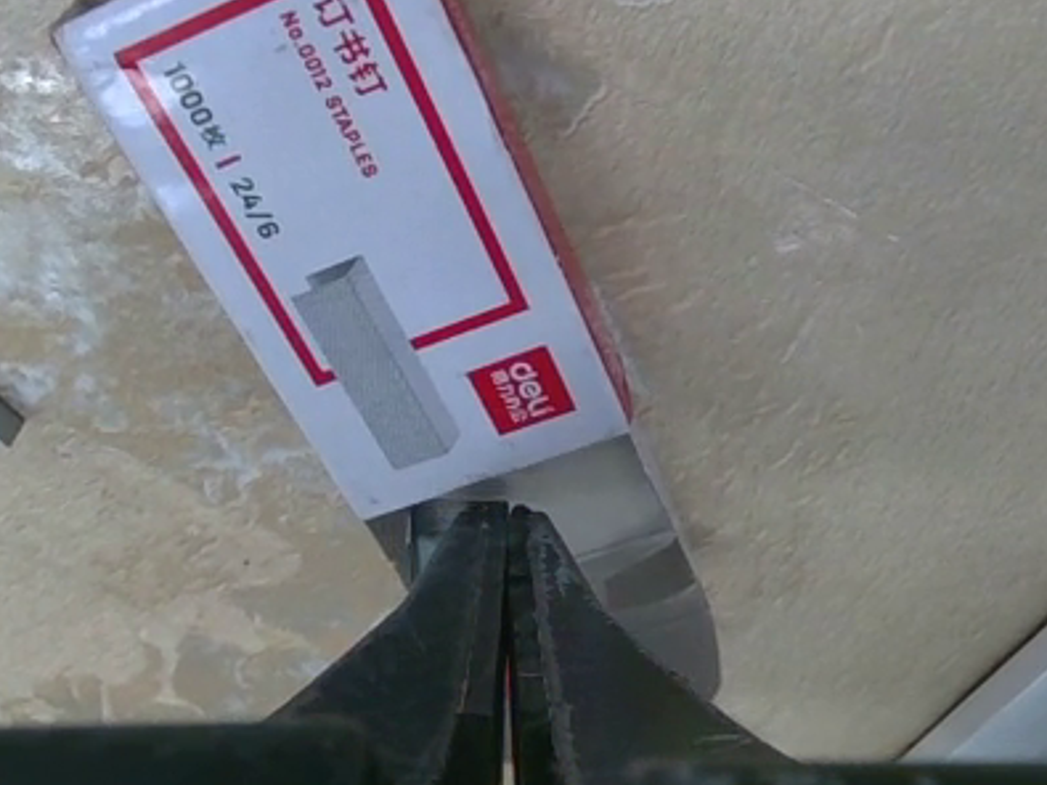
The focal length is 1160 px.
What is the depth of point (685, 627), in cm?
16.3
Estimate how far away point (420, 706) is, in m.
0.078
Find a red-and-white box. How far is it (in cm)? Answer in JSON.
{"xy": [282, 72], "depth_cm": 11.3}
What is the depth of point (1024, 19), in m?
0.126
